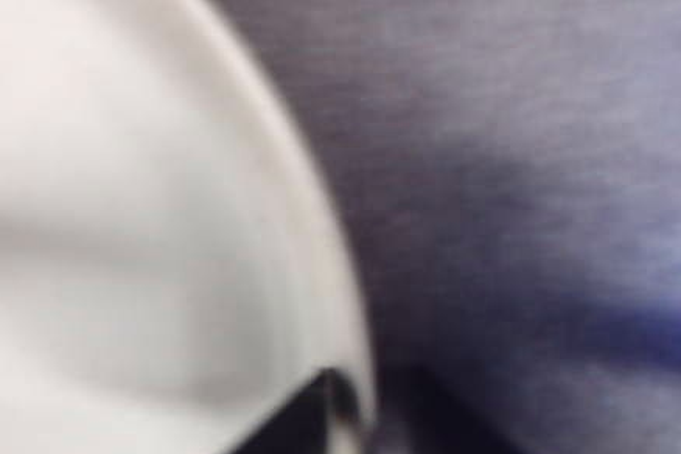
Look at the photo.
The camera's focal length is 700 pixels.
**what correction lines the end effector up with the white plate @ (109, 274)? horizontal and vertical**
About 53 millimeters to the left and 17 millimeters up.

**Robot, how far forward along the tool axis is the white plate @ (109, 274) from your fingertips?**
Something like 16 millimeters.

